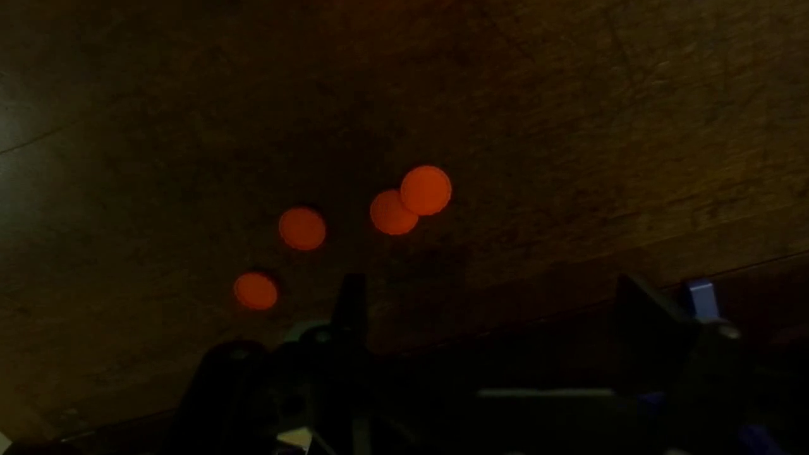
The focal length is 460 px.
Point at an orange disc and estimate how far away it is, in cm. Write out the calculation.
Location: (394, 220)
Endpoints: (376, 196), (405, 232)
Span in pixels = sqrt((405 - 376)^2 + (232 - 196)^2) = 46 px
Real span: about 3.2 cm
Depth = focal length * real span / span in pixels = 460 * 3.2 / 46 = 32.0 cm
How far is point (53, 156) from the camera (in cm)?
30.5
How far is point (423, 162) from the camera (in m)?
0.285
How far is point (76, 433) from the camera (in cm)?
45.6
